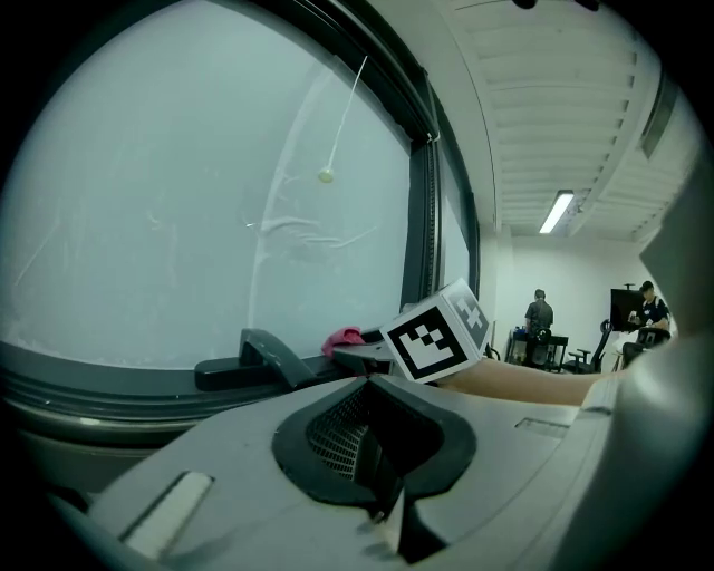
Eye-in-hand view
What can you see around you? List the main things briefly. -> Window, marker cube, pink cloth, two people, chair, ceiling light
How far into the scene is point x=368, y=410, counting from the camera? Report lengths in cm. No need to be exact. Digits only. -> 10
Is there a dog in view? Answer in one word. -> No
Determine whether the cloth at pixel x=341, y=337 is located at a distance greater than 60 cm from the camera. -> No.
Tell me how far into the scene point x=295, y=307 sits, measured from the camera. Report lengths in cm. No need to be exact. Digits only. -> 24
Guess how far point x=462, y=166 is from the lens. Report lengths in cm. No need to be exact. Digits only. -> 138
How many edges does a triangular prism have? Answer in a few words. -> Nine edges
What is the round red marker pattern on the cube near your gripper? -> It's black and white, and square.
